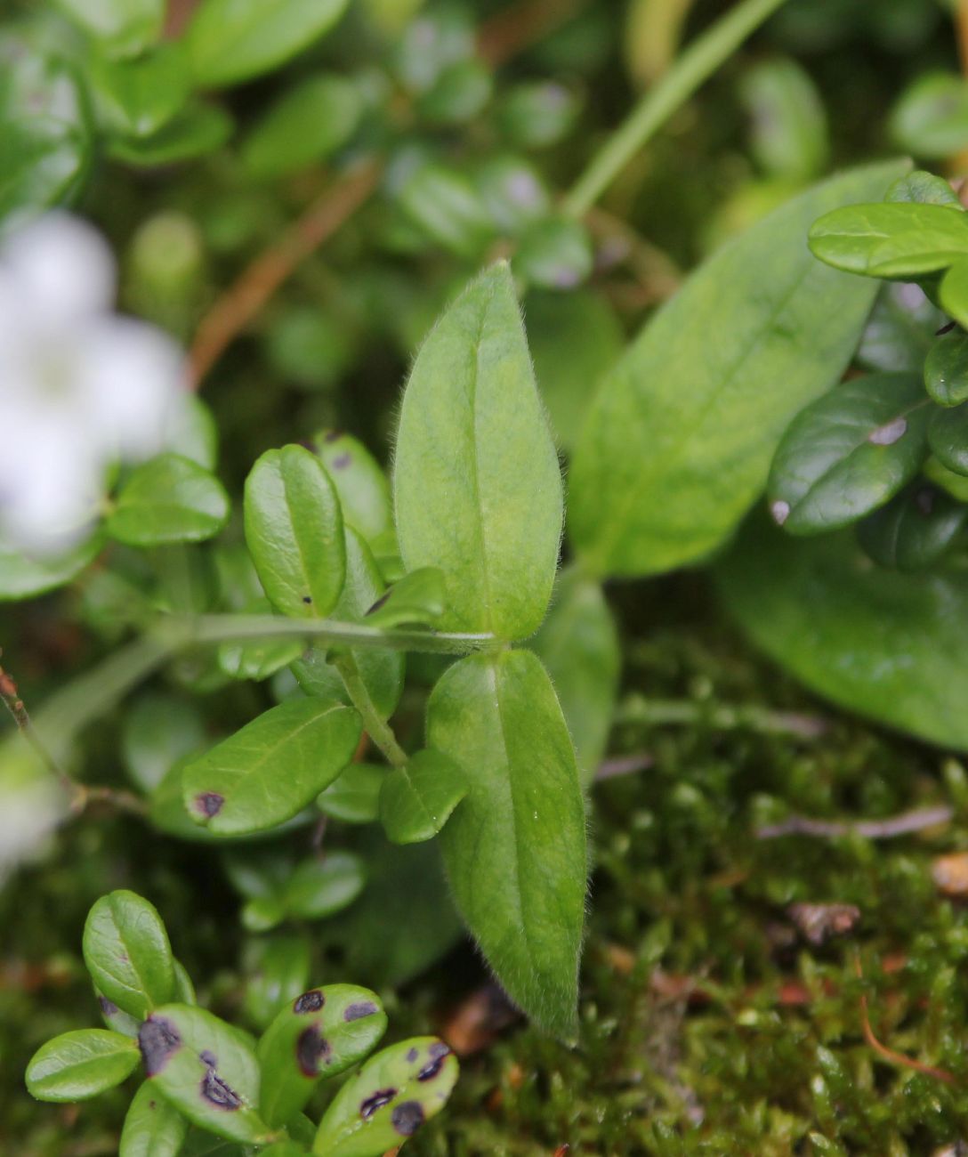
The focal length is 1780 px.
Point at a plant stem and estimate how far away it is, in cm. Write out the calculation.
Location: (369, 710)
Opposite edges: (339, 656), (400, 766)
Size in the image = √((400 - 339)² + (766 - 656)²) = 126 px
Real size ≈ 1.1 cm
Distance = focal length · real size / size in the image = 1780 · 1.1 / 126 = 15.5 cm
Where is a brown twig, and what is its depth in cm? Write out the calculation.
Location: (859, 825)
Opposite edges: (756, 832), (951, 818)
Size in the image = √((951 - 756)² + (832 - 818)²) = 196 px
Real size ≈ 1.9 cm
Distance = focal length · real size / size in the image = 1780 · 1.9 / 196 = 17.3 cm
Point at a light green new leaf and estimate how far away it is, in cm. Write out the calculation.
Location: (714, 392)
Opposite edges: (593, 568), (891, 162)
Size in the image = √((891 - 593)² + (568 - 162)²) = 504 px
Real size ≈ 4.9 cm
Distance = focal length · real size / size in the image = 1780 · 4.9 / 504 = 17.3 cm
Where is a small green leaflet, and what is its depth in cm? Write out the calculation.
Location: (480, 465)
Opposite edges: (470, 285), (497, 635)
Size in the image = √((497 - 470)² + (635 - 285)²) = 351 px
Real size ≈ 3.1 cm
Distance = focal length · real size / size in the image = 1780 · 3.1 / 351 = 15.7 cm
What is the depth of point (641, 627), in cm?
20.7
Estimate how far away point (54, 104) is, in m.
0.188
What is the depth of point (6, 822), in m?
0.152
